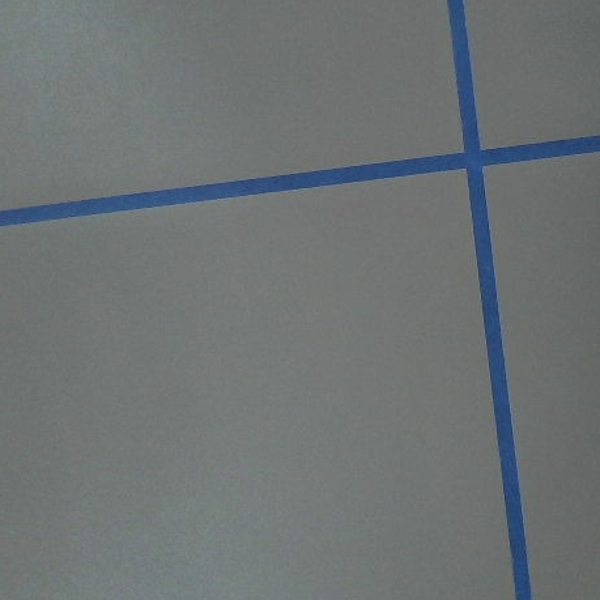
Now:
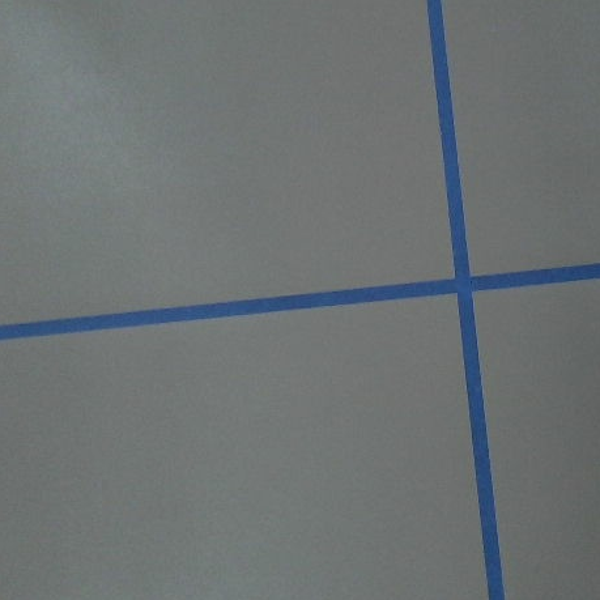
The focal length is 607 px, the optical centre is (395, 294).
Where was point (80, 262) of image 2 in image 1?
[67, 143]
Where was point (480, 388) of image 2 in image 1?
[491, 267]
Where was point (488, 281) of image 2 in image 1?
[499, 154]
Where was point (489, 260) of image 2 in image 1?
[500, 133]
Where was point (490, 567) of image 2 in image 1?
[503, 447]
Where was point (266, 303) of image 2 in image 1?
[265, 183]
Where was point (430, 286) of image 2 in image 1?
[439, 161]
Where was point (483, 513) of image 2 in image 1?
[494, 393]
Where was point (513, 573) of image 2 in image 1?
[525, 452]
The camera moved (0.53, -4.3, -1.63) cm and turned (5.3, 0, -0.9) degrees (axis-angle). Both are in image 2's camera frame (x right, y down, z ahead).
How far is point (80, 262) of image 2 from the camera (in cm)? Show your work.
Match in image 1: (67, 143)
Lens distortion: small
With the camera's turn undone = (67, 143) rotated by (-5.3, 0, 0.9) degrees = (75, 196)
Shift in y = 196 - 262 = -66 px
Pixels from centre = 196 - 294 = -98 px
Depth = (focal length * move down - pixels from centre * move ahead) / shift = (607 * (-4.3) - (-98) * (-1.63)) / (-66) = (-2610.1 - 159.74) / (-66) = -2769.84 / (-66) = 42.0 cm
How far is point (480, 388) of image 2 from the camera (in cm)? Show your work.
Match in image 1: (491, 267)
Lens distortion: small
With the camera's turn undone = (491, 267) rotated by (-5.3, 0, 0.9) degrees = (491, 325)
Shift in y = 325 - 388 = -63 px
Pixels from centre = 325 - 294 = 31 px
Depth = (focal length * move down - pixels from centre * move ahead) / shift = (607 * (-4.3) - 31 * (-1.63)) / (-63) = (-2610.1 - (-50.53)) / (-63) = -2559.57 / (-63) = 40.6 cm
